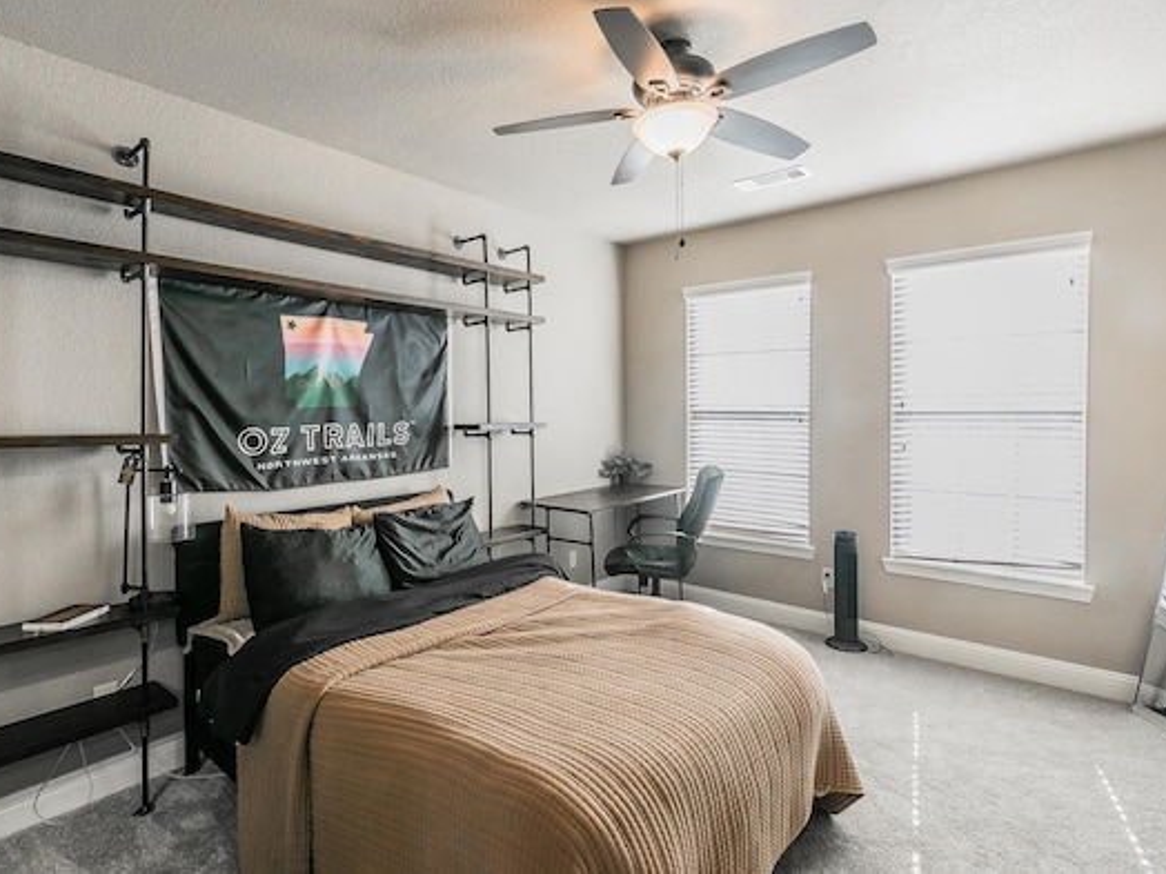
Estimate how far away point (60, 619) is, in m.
2.30
